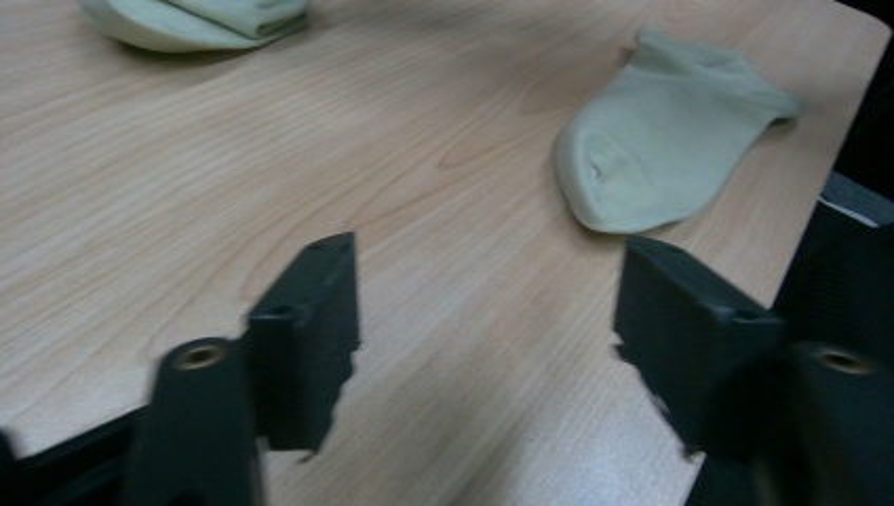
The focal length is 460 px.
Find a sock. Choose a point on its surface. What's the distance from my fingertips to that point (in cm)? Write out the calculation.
Where the fingertips would meet: at (486, 283), depth ≈ 11.4 cm
Sock: at (652, 142), depth ≈ 20.6 cm
Ahead = object depth - fingertip depth = 20.6 - 11.4 = 9.2 cm
Right of the fingertips ≈ 8.3 cm
Down from the fingertips ≈ -5.8 cm
Straight-line distance = √(ahead² + right² + down²) = √(9.2² + 8.3² + (-5.8)²) = 13.7 cm
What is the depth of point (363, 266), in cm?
14.7
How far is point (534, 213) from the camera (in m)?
0.174
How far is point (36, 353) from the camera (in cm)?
11.6
